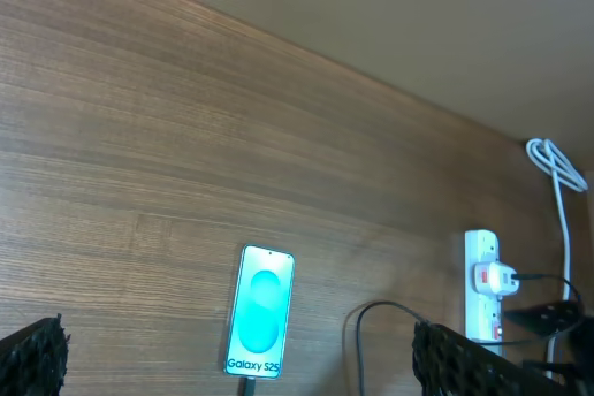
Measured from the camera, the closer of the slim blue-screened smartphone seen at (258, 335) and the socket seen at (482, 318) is the slim blue-screened smartphone.
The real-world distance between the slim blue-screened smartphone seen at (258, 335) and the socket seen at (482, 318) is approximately 385 mm.
